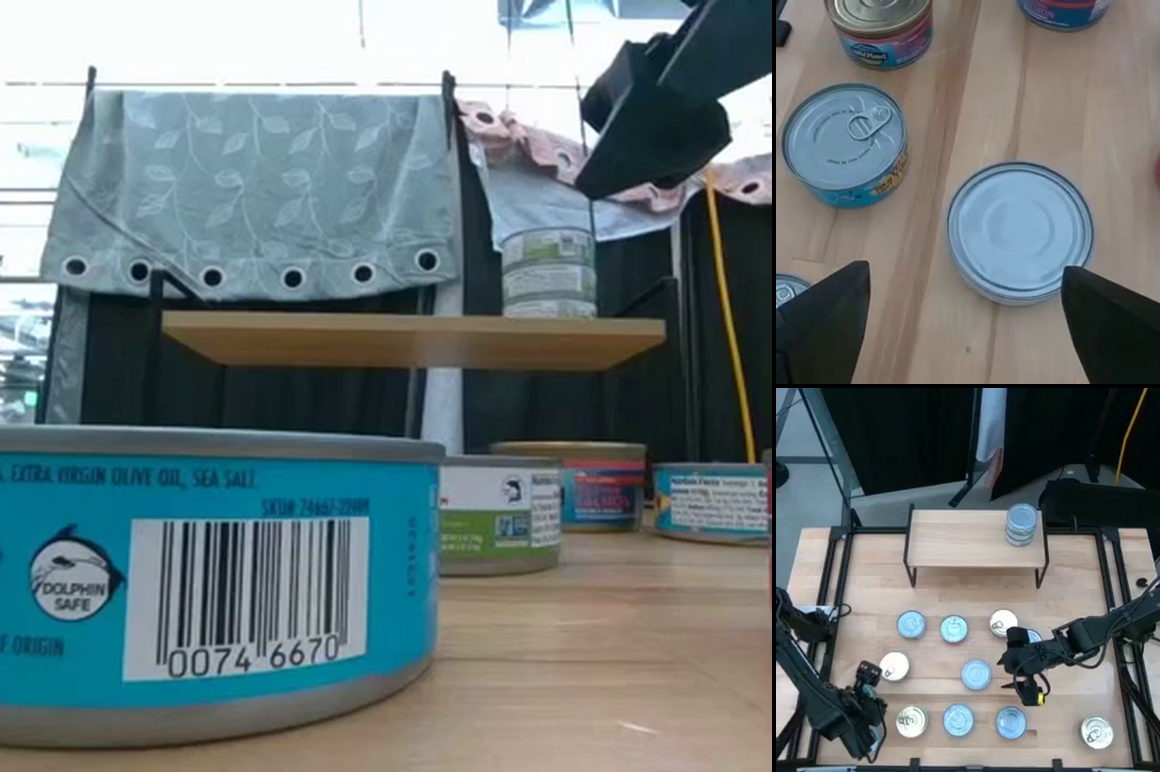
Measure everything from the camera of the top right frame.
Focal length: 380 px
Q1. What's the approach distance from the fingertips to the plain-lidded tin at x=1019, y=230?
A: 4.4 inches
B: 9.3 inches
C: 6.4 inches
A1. A: 4.4 inches

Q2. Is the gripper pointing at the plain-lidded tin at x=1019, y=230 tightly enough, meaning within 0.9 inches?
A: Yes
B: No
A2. B: No

